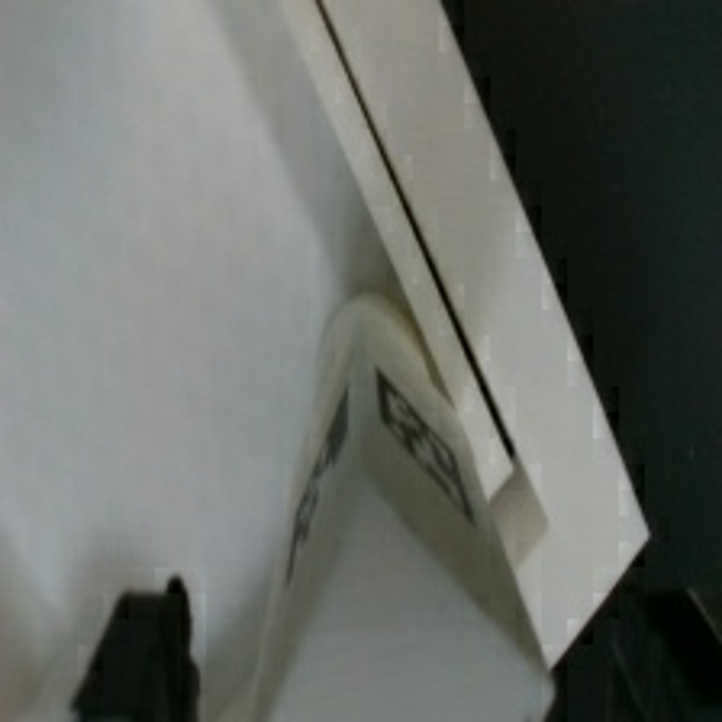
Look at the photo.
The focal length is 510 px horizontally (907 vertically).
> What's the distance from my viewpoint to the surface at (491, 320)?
approximately 128 millimetres
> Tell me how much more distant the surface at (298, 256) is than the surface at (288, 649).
approximately 81 millimetres
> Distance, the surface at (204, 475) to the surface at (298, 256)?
approximately 49 millimetres
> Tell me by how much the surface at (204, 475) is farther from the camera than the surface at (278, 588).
approximately 65 millimetres
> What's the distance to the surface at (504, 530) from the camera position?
approximately 149 millimetres
